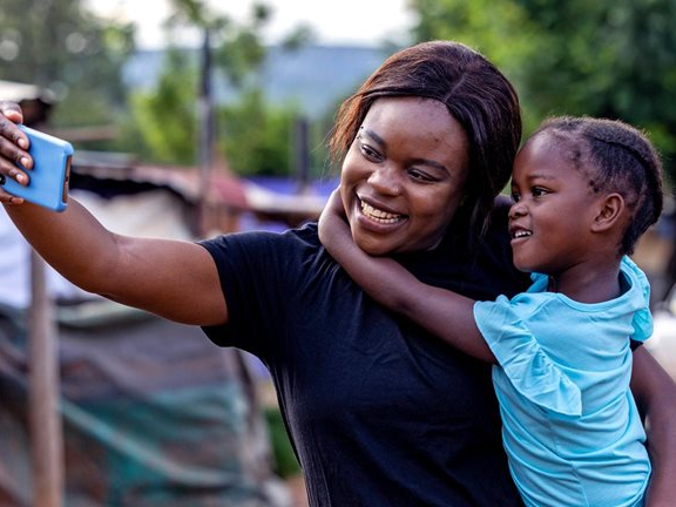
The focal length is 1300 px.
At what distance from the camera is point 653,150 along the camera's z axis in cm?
249

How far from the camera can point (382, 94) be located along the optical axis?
235 cm

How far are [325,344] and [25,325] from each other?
209 inches

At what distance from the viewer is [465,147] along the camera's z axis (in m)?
2.34

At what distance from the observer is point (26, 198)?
196 centimetres

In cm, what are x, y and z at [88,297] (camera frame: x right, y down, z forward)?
(-174, 31, 906)

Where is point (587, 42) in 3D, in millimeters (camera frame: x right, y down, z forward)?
(3412, -2882, 17778)

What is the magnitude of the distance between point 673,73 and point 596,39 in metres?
1.16

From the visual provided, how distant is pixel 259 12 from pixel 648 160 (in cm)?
2223

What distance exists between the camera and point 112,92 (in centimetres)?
4288

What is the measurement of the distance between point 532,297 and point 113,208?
806 centimetres

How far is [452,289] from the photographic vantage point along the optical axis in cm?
241

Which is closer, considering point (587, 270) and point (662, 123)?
point (587, 270)

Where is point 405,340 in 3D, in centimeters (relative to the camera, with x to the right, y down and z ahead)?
(12, 16, 231)

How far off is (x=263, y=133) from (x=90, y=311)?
2460cm

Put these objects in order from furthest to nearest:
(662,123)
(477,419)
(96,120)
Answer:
1. (96,120)
2. (662,123)
3. (477,419)

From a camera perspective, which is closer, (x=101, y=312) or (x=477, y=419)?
(x=477, y=419)

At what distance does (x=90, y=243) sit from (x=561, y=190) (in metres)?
0.87

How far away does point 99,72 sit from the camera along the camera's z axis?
4032cm

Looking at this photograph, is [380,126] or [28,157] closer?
[28,157]

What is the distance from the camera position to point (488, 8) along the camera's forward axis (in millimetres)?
21087

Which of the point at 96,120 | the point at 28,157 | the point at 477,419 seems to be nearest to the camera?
the point at 28,157

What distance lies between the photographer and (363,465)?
7.38 feet
